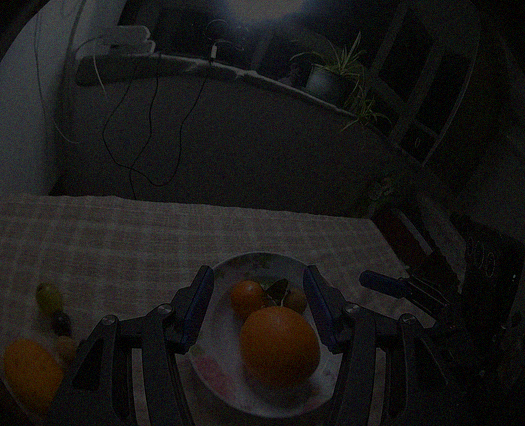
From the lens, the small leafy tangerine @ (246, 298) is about 18cm away.
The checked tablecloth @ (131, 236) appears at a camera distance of 21cm.
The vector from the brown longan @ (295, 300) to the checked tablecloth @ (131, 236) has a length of 21cm.
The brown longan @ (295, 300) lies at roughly 20cm from the camera.
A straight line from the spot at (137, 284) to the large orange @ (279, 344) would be 15cm long.
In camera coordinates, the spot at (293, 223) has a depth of 35cm.
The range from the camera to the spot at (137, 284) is 18cm.
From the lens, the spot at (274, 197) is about 72cm away.
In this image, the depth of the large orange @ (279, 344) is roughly 12cm.
